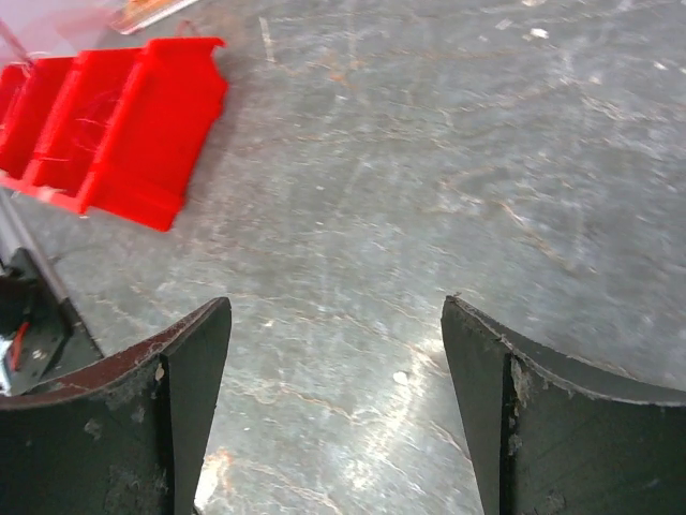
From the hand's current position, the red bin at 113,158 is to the left.
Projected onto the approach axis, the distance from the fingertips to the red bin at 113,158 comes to 172 mm.
